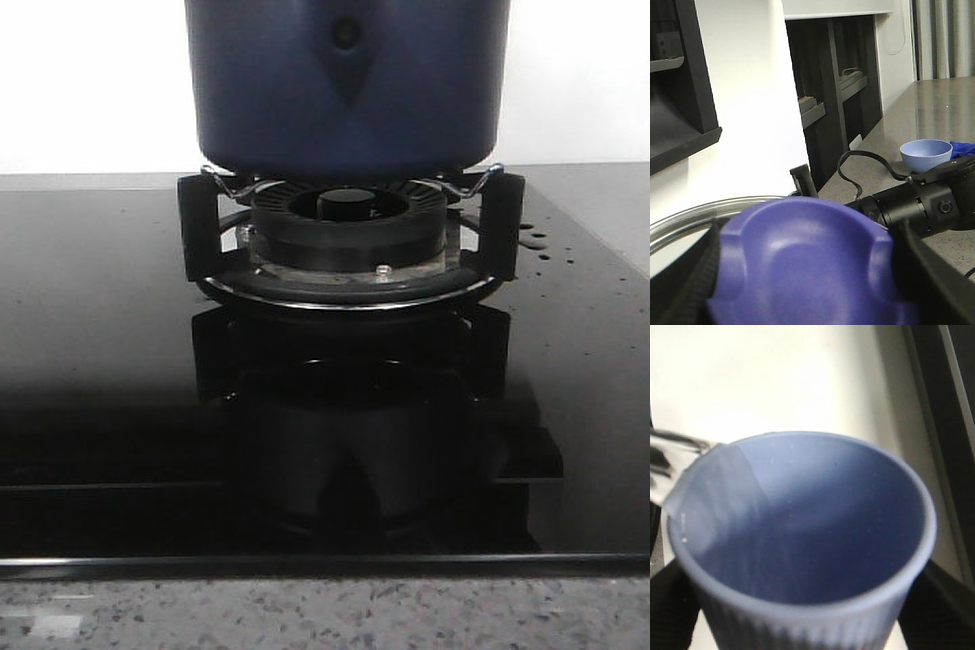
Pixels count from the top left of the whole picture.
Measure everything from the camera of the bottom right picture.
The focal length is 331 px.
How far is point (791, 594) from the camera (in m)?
0.155
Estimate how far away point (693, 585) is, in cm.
8.5
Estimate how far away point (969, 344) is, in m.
0.287
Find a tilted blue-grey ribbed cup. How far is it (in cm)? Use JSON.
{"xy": [808, 521], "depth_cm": 14.6}
